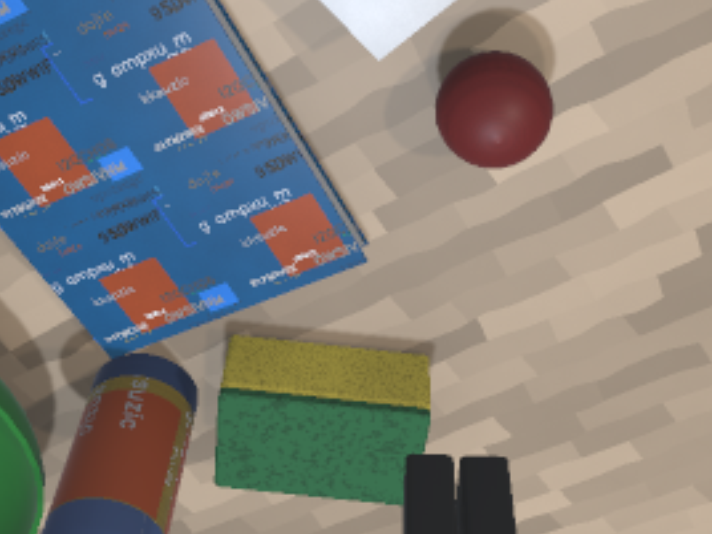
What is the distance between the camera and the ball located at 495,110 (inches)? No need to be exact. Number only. 14
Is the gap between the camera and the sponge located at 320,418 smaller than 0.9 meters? yes
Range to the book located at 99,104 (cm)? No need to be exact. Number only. 39
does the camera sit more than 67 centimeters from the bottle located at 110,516 no
